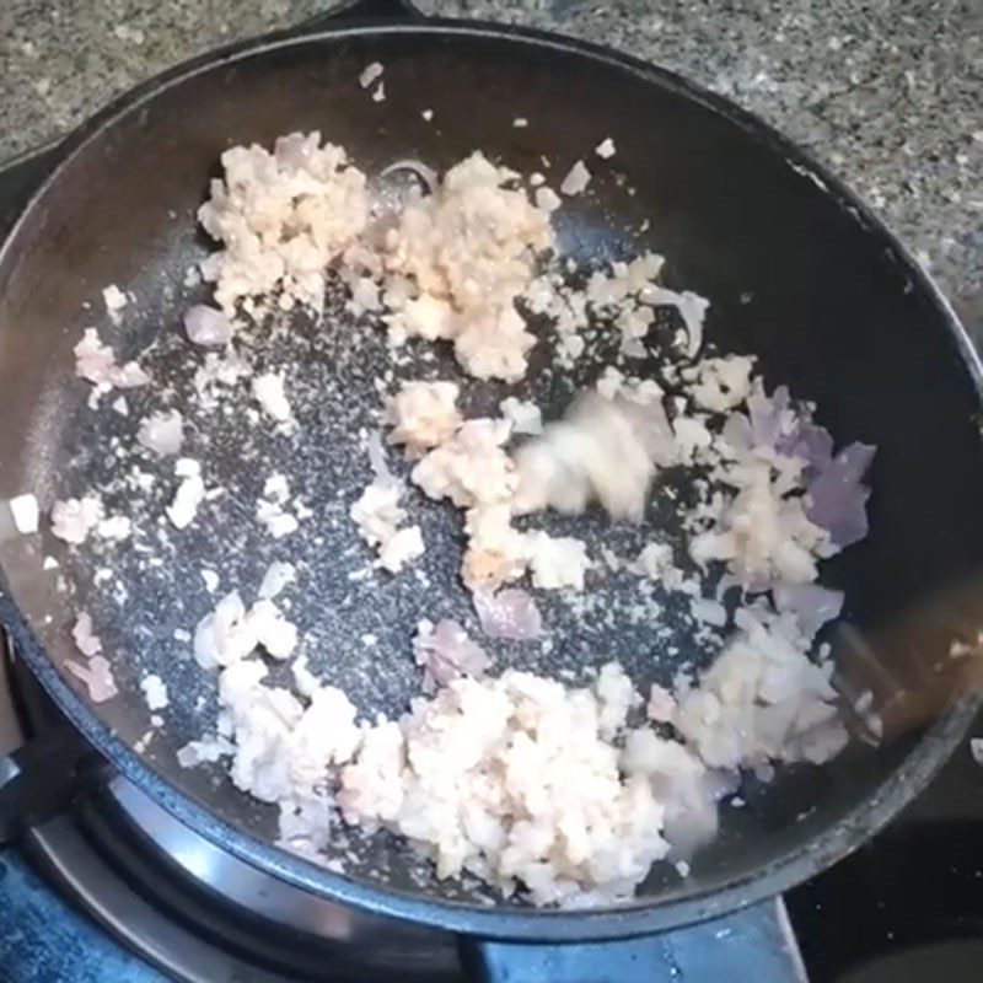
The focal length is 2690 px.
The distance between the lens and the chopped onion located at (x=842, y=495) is 72 centimetres.
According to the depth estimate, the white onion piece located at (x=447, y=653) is 69 centimetres from the camera.
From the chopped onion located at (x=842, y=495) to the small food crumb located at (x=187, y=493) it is 18 centimetres.
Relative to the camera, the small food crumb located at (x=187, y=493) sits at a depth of 70 centimetres.
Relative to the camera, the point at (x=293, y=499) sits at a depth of 70 centimetres.
